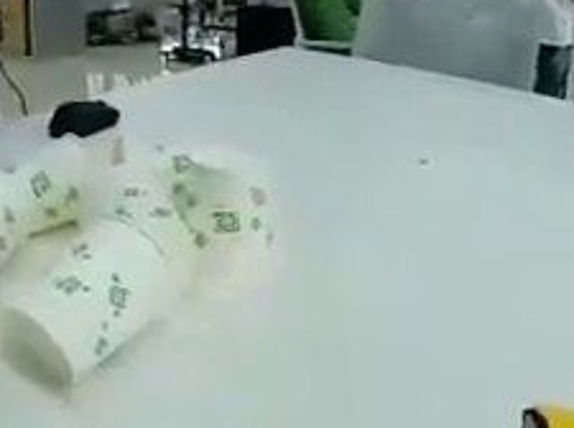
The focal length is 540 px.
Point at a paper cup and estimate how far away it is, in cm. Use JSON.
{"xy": [110, 281], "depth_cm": 27.7}
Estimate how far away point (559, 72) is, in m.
2.048
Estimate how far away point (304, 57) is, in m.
1.209
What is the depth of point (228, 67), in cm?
106.7
